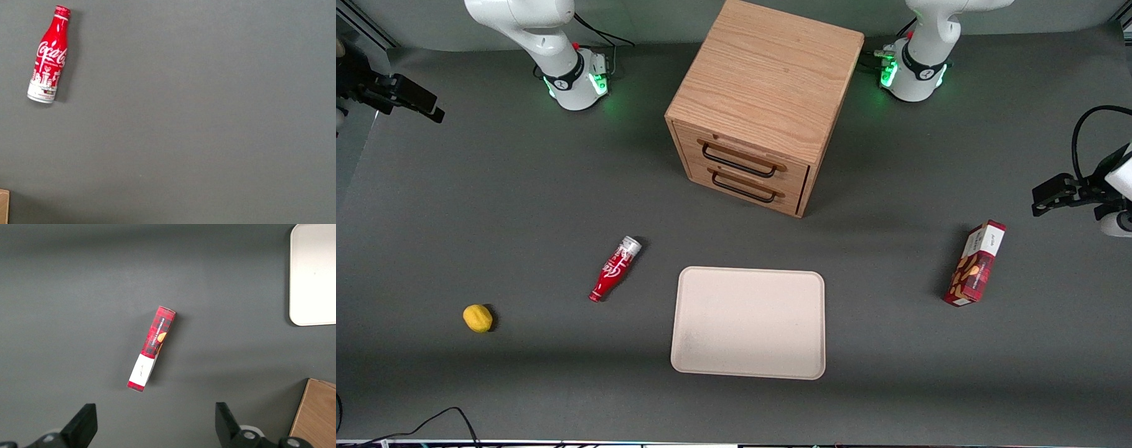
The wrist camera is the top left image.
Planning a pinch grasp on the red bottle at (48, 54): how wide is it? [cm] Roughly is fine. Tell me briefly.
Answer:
The estimated width of the red bottle at (48, 54) is 5 cm.
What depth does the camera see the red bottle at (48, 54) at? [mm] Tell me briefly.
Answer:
The depth of the red bottle at (48, 54) is 569 mm.
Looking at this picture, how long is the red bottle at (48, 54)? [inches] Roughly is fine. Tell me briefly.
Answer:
The length of the red bottle at (48, 54) is about 7 in.
